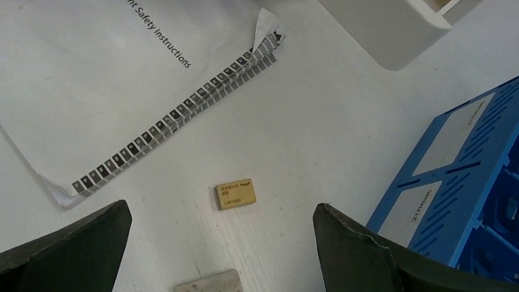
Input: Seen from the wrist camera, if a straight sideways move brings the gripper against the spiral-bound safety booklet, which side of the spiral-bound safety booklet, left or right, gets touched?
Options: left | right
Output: right
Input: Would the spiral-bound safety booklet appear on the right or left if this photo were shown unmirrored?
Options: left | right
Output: left
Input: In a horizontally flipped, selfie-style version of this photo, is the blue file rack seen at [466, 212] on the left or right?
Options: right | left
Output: left
